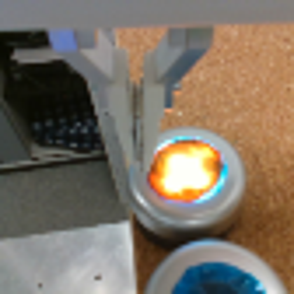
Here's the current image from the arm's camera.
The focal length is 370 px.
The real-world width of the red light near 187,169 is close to 4cm.
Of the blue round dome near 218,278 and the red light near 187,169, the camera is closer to the blue round dome.
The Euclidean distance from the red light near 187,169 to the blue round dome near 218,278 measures 6cm.
